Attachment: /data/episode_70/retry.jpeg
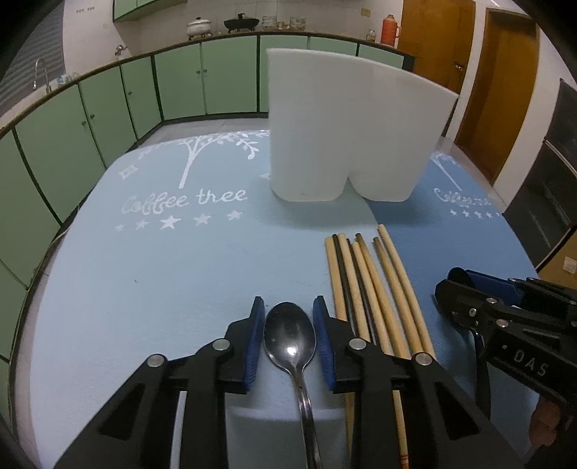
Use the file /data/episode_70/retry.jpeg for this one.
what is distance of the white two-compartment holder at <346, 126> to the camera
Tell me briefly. The depth is 13.1 cm.
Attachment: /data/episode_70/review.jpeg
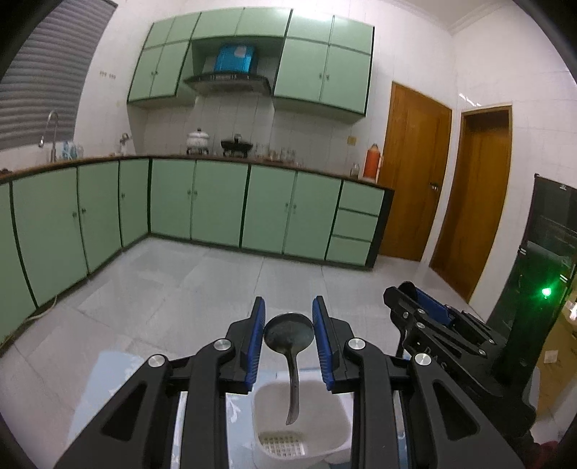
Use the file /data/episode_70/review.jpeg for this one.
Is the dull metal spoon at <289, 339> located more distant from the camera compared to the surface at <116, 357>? no
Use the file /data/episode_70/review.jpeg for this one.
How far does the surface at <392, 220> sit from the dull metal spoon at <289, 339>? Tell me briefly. Close to 250.4 cm.
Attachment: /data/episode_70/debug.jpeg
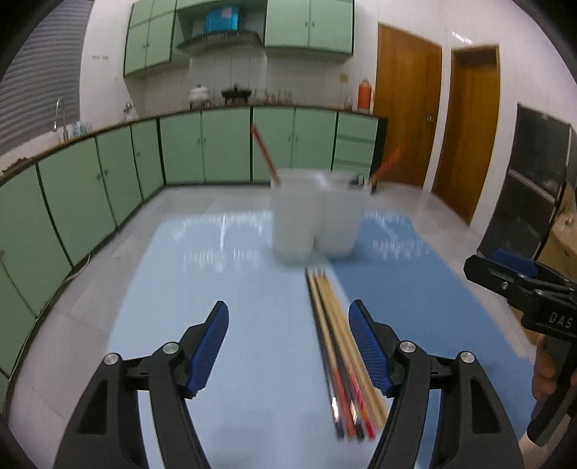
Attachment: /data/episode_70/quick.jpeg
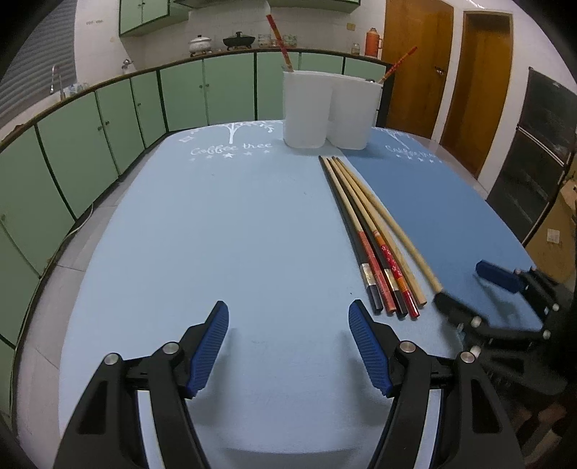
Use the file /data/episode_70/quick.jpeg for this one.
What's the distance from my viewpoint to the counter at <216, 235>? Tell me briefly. The counter at <216, 235> sits about 18.8 cm away.
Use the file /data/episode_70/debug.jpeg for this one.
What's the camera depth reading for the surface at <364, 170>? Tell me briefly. Its depth is about 188.0 cm.
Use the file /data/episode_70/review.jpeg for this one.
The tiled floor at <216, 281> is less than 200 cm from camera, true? yes
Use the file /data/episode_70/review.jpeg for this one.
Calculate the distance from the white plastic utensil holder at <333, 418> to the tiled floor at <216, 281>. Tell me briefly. Roughly 136.1 cm in a straight line.
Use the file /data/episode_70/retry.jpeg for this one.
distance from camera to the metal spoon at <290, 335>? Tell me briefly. About 10.8 cm from the camera.
